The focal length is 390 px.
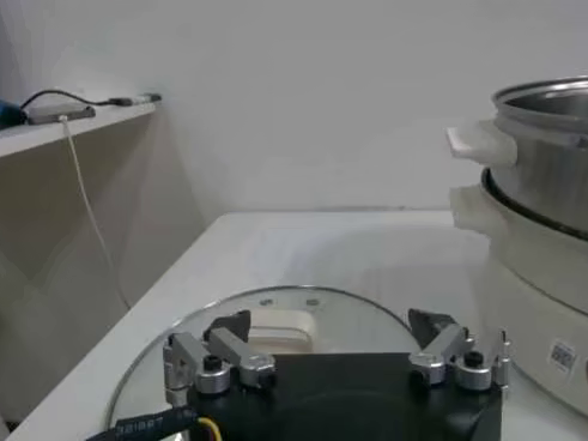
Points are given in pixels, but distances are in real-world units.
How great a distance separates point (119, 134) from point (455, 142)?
2.095 feet

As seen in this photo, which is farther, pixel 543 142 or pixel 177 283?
pixel 177 283

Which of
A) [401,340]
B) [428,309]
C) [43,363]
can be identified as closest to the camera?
[401,340]

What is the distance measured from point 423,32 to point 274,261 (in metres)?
0.393

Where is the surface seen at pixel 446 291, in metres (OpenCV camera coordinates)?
(0.176, 0.082, 0.446)

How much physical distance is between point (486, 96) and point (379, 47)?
177mm

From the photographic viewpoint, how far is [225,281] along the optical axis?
1.719 feet

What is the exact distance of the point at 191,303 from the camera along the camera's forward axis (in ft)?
1.587

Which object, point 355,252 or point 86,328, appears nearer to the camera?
point 355,252

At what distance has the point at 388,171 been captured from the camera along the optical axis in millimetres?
654

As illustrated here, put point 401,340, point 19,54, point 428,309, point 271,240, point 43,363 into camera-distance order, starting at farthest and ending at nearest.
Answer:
point 43,363 → point 19,54 → point 271,240 → point 428,309 → point 401,340

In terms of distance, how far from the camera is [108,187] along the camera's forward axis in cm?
79.8

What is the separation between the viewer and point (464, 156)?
0.966 feet

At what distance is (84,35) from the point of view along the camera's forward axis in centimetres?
69.1

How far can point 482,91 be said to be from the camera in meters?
0.572

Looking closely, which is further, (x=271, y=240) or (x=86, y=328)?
(x=86, y=328)

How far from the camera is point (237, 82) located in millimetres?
657

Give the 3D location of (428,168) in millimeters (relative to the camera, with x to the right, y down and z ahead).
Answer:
(220, -85, 636)

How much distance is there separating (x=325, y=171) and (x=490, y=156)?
1.329 ft

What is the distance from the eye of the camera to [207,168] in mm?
731

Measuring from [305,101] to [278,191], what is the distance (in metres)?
0.166

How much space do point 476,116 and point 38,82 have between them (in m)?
0.776

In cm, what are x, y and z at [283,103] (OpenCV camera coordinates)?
(-1.7, -19.2, 65.3)
